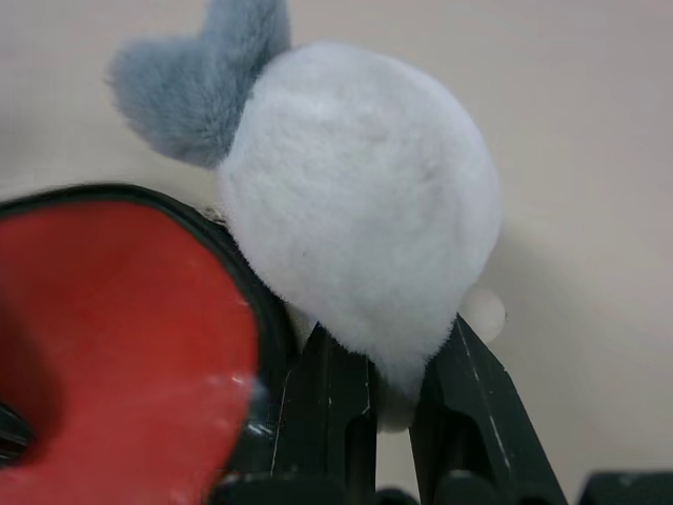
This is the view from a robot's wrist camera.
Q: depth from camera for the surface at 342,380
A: about 2.4 in
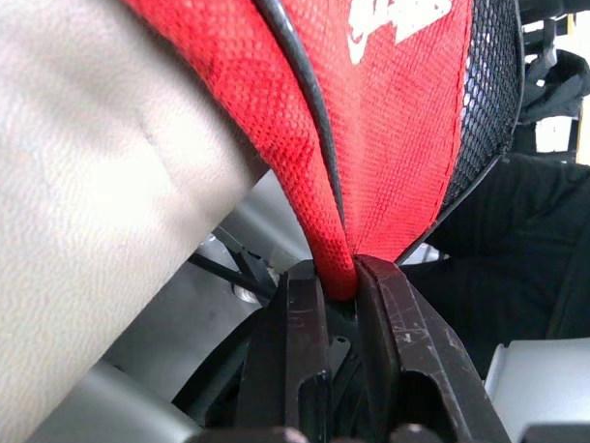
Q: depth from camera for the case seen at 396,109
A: about 4.2 in
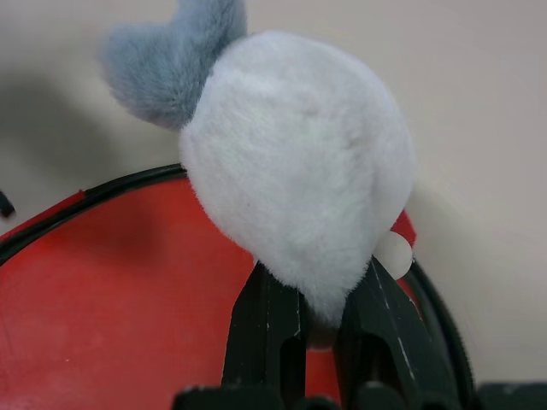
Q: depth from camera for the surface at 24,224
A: about 5.9 in
